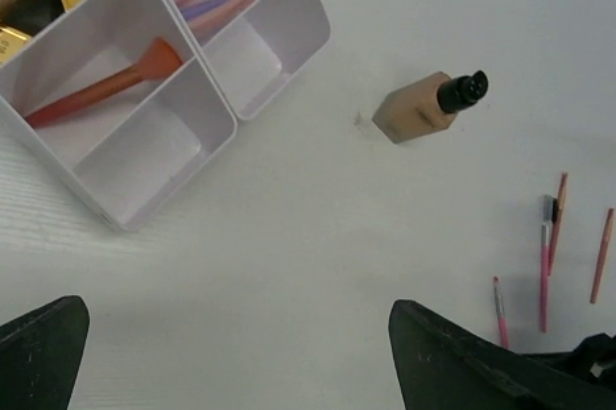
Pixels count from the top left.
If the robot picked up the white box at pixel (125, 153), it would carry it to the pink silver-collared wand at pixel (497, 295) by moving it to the right in the frame.
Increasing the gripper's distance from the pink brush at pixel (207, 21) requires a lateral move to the right.
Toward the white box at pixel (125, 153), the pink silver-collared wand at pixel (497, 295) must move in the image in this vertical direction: up.
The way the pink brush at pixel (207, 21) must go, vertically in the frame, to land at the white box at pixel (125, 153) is down.
